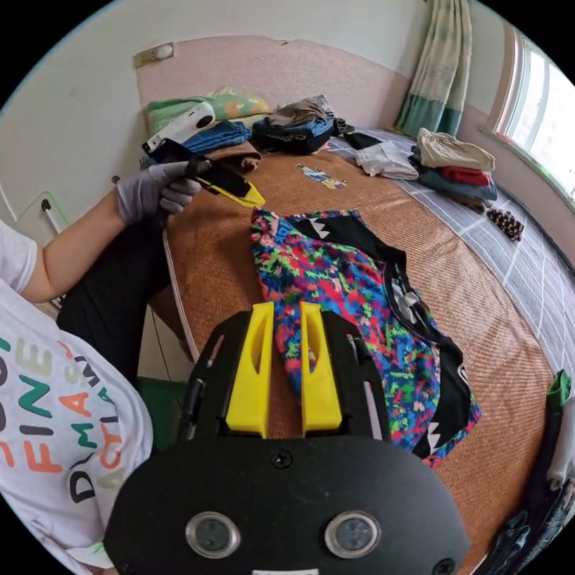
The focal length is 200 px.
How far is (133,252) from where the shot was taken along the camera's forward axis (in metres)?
0.44

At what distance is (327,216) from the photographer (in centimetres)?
51.0

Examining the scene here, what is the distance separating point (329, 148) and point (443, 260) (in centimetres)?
82.7

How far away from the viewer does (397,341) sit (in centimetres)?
31.5

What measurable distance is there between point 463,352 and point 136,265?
0.82 metres

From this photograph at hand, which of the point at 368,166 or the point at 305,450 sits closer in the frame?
the point at 305,450

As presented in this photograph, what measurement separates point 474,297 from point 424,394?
0.37 meters

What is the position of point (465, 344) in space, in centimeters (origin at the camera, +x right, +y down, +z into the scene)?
(40.1, 11.7, 32.2)

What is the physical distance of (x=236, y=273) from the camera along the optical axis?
405mm

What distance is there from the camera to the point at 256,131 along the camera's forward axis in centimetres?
80.5

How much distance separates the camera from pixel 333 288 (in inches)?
14.56

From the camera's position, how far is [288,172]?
67.9 centimetres

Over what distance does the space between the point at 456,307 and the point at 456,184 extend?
69.4cm

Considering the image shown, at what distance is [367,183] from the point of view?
2.214 feet

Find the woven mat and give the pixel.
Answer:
[490, 331]

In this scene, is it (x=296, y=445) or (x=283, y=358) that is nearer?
(x=296, y=445)

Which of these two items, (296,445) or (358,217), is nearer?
(296,445)

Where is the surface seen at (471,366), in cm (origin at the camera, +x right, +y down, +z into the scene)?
(40.0, 15.9, 29.2)

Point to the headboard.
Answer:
(301,71)

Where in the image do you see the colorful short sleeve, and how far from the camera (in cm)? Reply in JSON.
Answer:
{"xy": [350, 297], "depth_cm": 36.4}
